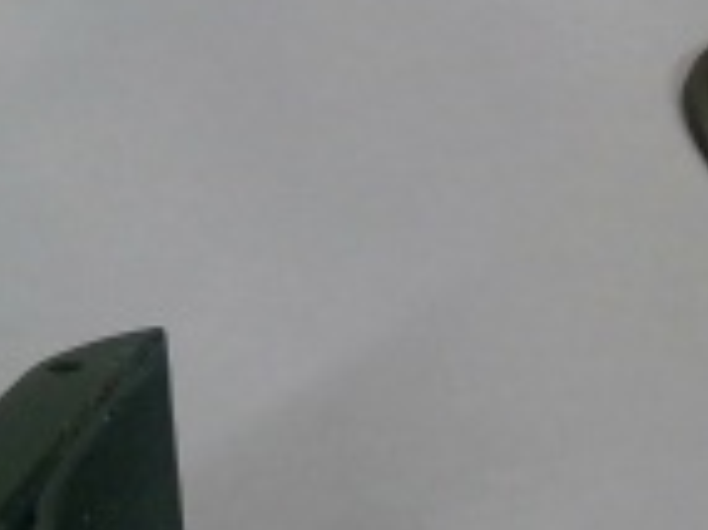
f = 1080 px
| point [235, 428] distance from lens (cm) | 16 |
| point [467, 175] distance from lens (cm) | 21 |
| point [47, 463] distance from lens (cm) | 8 |
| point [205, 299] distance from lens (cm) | 18 |
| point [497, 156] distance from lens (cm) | 21 |
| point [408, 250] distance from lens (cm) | 19 |
